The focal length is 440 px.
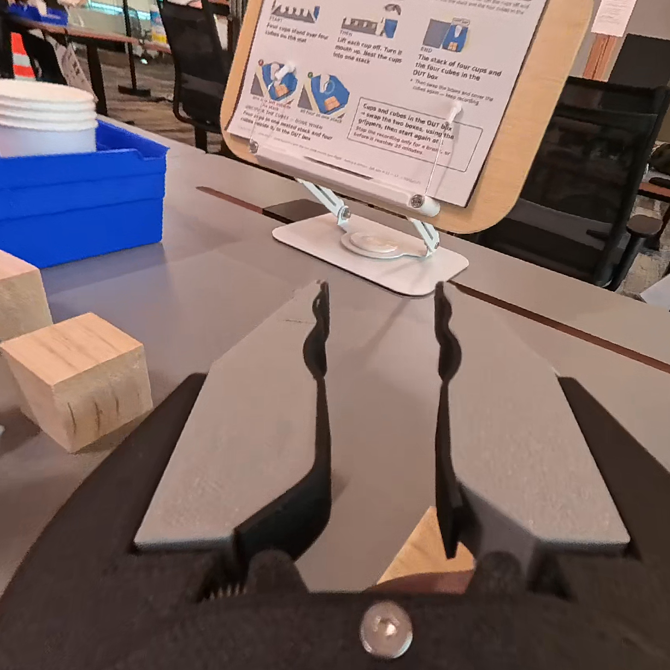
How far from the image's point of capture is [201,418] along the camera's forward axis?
8.6cm

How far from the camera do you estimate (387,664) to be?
48 millimetres

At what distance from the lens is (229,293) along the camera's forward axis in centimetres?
43.6

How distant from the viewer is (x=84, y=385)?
25.5 cm

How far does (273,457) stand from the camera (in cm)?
7.7

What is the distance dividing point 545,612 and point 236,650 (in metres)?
0.04

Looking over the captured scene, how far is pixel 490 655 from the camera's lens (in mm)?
47

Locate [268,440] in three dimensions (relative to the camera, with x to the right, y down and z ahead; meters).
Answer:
(-0.011, 0.019, 0.080)

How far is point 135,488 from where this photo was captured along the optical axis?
74mm

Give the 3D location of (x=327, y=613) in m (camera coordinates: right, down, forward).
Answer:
(0.000, 0.032, 0.052)

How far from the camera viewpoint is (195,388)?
94 millimetres

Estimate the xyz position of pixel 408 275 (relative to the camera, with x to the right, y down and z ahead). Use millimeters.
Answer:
(92, -72, 511)

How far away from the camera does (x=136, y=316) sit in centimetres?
38.8
